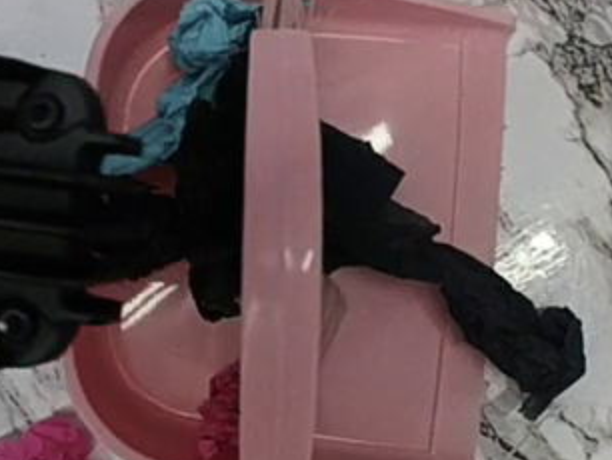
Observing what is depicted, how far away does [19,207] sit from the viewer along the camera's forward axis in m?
0.068

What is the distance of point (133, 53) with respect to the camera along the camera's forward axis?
18.5cm

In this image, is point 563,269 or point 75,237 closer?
point 75,237

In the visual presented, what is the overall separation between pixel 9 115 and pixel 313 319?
42mm

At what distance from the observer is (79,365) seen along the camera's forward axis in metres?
0.165

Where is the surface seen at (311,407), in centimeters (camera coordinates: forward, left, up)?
(8.4, -0.1, -2.2)

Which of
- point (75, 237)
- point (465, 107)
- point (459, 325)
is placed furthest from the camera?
point (465, 107)

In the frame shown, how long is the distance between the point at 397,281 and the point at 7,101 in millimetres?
132

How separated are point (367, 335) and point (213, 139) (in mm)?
64

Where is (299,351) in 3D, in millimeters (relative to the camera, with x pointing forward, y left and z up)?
(83, 1, -15)

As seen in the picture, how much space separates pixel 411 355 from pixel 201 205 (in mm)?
68

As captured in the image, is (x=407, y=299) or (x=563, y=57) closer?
(x=407, y=299)

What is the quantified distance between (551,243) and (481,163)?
0.121 ft

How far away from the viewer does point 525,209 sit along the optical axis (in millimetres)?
212

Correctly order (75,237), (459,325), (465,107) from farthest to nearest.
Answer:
(465,107), (459,325), (75,237)

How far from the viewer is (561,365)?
172 mm

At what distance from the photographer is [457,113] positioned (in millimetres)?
197

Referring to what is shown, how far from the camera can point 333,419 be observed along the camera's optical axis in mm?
175

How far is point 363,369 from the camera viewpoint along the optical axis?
178 millimetres

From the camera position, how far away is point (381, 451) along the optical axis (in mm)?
175

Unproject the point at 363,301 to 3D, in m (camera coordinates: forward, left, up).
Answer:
(0.181, -0.015, -0.019)

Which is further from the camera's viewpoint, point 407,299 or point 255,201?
point 407,299
